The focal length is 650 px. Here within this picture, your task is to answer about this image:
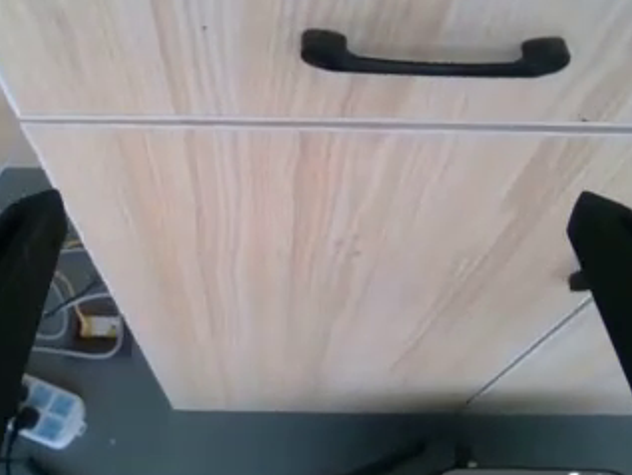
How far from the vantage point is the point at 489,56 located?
334mm

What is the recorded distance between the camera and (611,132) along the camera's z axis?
395 millimetres

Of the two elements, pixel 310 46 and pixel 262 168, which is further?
pixel 262 168

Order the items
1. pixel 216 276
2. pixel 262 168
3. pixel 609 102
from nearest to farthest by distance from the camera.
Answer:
pixel 609 102, pixel 262 168, pixel 216 276

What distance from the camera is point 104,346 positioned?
103.9 centimetres

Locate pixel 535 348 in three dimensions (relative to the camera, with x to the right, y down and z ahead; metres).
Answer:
(0.241, 0.121, 0.748)

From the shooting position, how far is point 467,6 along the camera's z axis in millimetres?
305

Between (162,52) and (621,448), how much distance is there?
1.008 metres

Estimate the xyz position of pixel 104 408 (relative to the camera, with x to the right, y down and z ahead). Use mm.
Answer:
(-323, 262, 1006)

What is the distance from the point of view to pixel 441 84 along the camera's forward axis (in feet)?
1.155

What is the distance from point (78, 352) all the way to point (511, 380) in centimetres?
64.4

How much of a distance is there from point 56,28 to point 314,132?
0.487 ft

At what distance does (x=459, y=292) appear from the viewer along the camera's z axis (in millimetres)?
601

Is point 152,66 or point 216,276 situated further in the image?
point 216,276

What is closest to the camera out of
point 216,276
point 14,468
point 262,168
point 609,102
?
point 609,102

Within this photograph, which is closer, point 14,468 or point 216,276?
point 216,276

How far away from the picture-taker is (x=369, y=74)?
34.4cm

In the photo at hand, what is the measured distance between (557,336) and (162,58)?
544 mm

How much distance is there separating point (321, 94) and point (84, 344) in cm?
81.3

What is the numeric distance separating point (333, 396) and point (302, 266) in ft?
1.379

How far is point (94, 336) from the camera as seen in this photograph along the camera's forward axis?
1.042 m

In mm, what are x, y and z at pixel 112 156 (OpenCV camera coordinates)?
(-123, -49, 397)

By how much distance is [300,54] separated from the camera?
31.4cm
